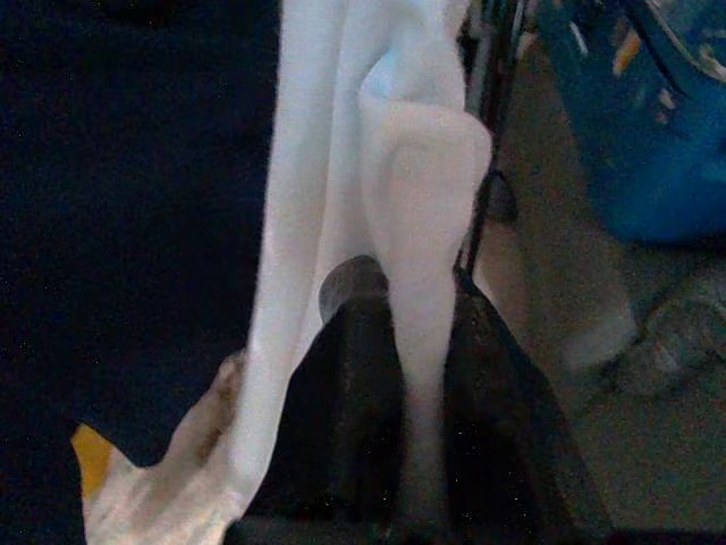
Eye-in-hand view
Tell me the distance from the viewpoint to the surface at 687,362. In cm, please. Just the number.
41.1

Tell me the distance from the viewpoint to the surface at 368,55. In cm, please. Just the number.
8.1

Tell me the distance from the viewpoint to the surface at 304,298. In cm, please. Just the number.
11.4

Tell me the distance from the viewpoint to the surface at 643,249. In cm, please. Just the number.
46.7

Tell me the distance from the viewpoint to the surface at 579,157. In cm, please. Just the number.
58.0

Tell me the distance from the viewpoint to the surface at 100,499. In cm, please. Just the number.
70.5

